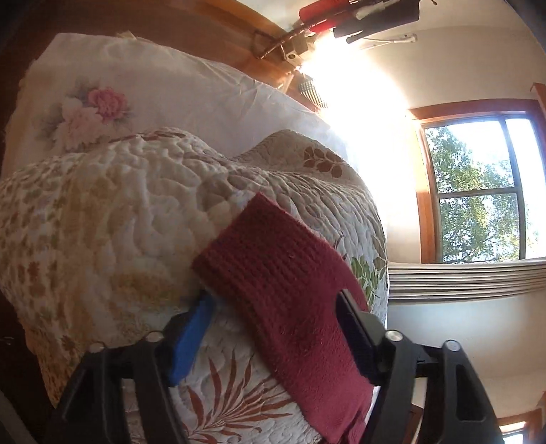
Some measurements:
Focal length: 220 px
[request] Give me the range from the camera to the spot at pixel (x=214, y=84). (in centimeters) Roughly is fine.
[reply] 39 cm or so.
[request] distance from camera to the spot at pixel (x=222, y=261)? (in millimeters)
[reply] 105 mm or so.
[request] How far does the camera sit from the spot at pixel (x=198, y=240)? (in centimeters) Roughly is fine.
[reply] Approximately 11 cm.
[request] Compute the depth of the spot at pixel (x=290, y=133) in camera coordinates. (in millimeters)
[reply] 356 mm.
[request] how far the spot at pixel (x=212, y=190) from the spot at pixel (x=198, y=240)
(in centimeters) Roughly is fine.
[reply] 3 cm
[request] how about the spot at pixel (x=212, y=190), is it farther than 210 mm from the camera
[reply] No
